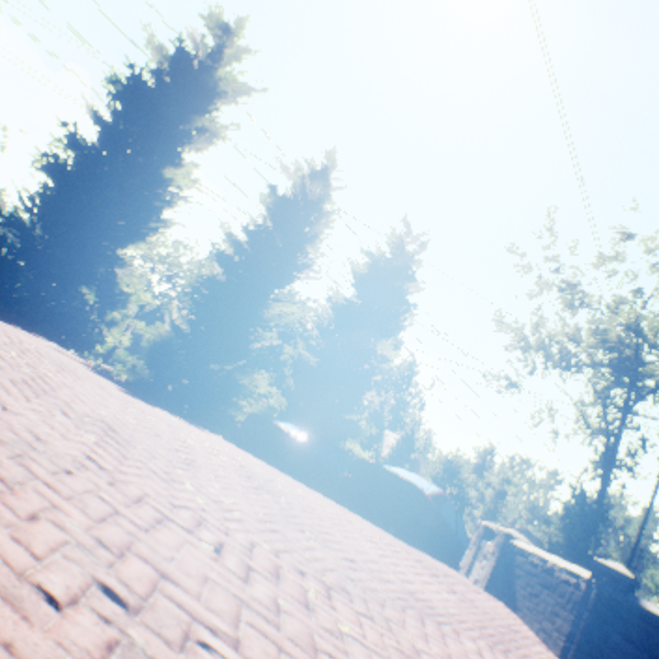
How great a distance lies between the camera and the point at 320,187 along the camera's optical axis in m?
20.8

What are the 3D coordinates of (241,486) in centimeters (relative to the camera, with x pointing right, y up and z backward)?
(-83, -151, -605)

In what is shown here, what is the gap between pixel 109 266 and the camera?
54.2 ft

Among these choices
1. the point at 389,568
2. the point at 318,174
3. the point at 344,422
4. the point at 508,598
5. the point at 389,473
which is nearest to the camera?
the point at 389,568

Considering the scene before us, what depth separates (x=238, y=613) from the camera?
277cm

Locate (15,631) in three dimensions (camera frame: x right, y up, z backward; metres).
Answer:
(-0.83, -0.81, -1.74)

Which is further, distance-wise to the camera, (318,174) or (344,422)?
(344,422)

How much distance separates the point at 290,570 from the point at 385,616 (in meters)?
0.78

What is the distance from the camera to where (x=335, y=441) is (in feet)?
73.5

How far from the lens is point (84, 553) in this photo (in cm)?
252

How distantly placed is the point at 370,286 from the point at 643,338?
17.0 metres

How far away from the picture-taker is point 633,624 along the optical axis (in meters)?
6.13

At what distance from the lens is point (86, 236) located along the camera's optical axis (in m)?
15.3

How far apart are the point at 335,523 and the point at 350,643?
3730mm

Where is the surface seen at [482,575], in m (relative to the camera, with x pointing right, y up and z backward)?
(2.23, -3.50, -8.64)

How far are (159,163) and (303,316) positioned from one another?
35.2 metres

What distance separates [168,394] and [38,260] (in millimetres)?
5456

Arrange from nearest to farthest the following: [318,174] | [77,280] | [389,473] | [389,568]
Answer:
1. [389,568]
2. [389,473]
3. [77,280]
4. [318,174]

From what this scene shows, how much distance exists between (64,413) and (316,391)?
17.8 meters

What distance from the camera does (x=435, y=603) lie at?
5622mm

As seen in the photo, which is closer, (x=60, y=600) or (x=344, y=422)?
(x=60, y=600)

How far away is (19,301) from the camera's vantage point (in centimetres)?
1454

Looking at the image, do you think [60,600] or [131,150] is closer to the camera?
[60,600]
